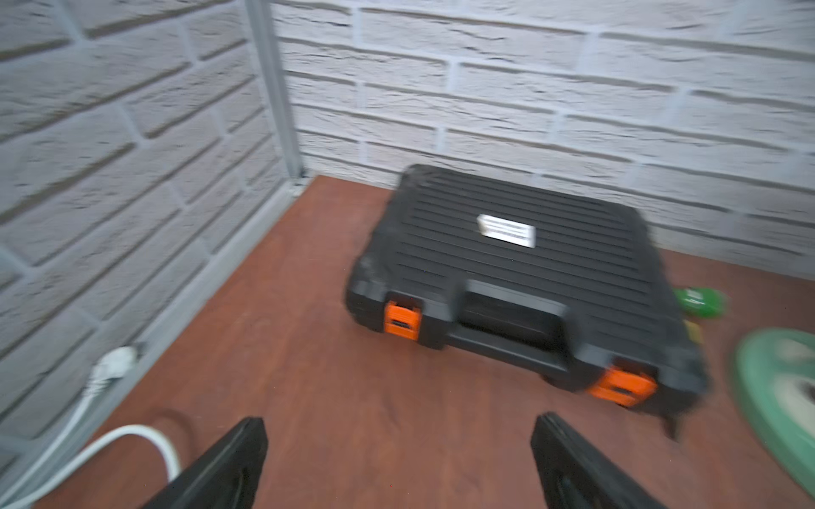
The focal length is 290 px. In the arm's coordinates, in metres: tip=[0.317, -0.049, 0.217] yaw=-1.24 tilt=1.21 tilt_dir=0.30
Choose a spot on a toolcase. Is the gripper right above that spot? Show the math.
Toolcase: pixel (521, 273)
Where the gripper would land: (383, 492)
Error right in the picture ≈ 0.147 m
Error up in the picture ≈ 0.179 m
Picture right, in the arm's axes = (cos(yaw), sin(yaw)) = (cos(-1.24), sin(-1.24)) = (0.325, -0.946)
Picture up, in the arm's axes = (-sin(yaw), cos(yaw)) = (0.946, 0.325)
Move = error right × picture right + error up × picture up = 0.147 × (0.325, -0.946) + 0.179 × (0.946, 0.325) = (0.217, -0.081) m
Goal = tip + move = (0.317, -0.049) + (0.217, -0.081) = (0.534, -0.130) m
Distance to move = √(0.217² + (-0.081)²) = 0.232 m
Lined up (within 0.02 m)? 0.232 ≥ 0.02, so no
